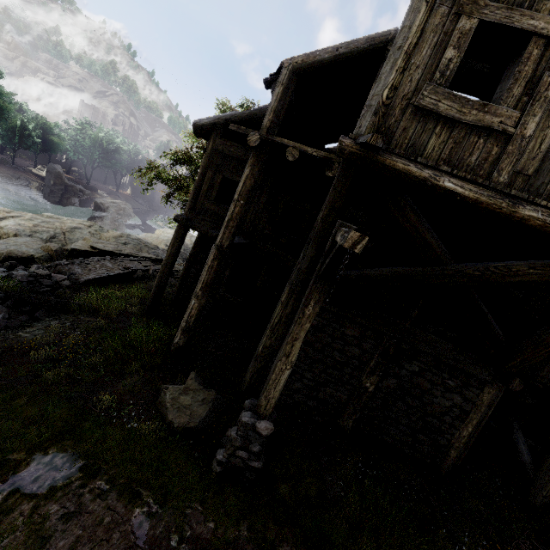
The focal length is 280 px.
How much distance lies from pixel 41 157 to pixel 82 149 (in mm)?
14201

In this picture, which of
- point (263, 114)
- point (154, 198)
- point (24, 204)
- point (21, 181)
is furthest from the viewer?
point (154, 198)

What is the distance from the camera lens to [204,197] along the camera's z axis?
31.8 ft

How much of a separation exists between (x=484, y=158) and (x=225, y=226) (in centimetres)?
522

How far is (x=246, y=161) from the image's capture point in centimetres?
926

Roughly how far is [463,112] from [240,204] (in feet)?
15.2

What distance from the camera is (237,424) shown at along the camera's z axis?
16.6 ft

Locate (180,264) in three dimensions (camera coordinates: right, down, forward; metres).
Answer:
(-8.57, -0.98, 25.05)

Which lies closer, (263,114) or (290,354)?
(290,354)

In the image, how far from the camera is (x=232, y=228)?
695 centimetres

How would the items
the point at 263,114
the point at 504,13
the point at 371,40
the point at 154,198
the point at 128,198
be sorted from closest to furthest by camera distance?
the point at 504,13 < the point at 371,40 < the point at 263,114 < the point at 128,198 < the point at 154,198

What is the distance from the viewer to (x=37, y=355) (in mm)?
6770

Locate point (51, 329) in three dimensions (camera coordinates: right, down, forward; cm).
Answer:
(-663, 162, 817)

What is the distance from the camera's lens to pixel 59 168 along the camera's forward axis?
142 ft

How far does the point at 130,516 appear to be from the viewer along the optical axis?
3.69 meters

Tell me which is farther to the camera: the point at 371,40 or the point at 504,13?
the point at 371,40

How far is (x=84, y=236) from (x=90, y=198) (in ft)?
123

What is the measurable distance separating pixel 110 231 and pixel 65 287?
38.8 feet

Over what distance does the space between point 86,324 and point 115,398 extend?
3.93 meters

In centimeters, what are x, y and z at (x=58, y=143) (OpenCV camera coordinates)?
(-3574, -2167, 4547)

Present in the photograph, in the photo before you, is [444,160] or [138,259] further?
[138,259]

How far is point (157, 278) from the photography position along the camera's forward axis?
405 inches

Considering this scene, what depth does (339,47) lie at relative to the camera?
5.95m
